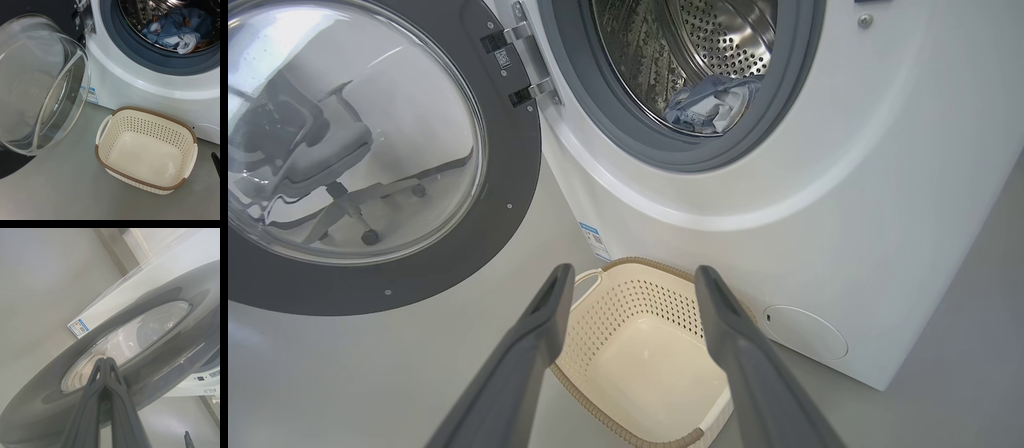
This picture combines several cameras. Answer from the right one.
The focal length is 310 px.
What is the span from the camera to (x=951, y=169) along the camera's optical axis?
0.181m

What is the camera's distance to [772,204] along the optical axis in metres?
0.304

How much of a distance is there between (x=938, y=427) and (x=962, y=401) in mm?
47

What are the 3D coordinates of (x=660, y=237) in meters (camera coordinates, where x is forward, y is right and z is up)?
(0.466, 0.051, -0.024)

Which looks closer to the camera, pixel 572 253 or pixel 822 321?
pixel 822 321

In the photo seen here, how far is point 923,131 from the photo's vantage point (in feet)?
0.588

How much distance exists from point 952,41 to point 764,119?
12.6cm

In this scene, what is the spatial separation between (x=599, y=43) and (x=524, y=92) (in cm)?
12.5

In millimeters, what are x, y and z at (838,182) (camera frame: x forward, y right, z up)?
(236, 165, 30)

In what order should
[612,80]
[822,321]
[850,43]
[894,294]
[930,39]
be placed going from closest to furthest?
[930,39] → [850,43] → [894,294] → [822,321] → [612,80]

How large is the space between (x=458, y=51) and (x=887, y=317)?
1.792ft

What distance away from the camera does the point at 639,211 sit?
1.504ft

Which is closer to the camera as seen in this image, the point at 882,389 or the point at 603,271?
the point at 882,389

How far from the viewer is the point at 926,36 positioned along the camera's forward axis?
0.159m

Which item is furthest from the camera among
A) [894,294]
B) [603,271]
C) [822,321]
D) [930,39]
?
[603,271]

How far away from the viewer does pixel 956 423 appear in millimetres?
322

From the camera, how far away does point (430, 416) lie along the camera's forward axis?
52.6cm

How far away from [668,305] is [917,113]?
0.407m

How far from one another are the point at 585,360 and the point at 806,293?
0.358 metres

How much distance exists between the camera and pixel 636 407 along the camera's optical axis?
0.453 metres

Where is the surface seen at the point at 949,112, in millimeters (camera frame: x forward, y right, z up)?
(166, 183, 62)

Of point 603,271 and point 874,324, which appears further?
point 603,271

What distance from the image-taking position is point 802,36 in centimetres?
20.8
